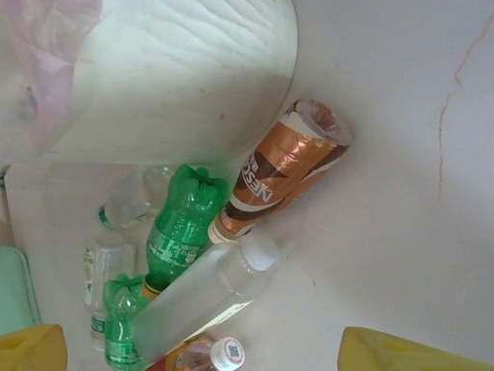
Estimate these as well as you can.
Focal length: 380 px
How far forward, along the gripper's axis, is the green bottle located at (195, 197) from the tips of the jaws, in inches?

10.8 in.

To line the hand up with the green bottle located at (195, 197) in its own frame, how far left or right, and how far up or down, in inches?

0.2 in left / 3.5 in down.

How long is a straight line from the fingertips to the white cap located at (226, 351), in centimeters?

29.1 cm.

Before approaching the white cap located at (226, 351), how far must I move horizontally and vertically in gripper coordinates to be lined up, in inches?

0.9 in right / 8.4 in down.

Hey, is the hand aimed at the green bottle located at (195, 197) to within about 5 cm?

No.

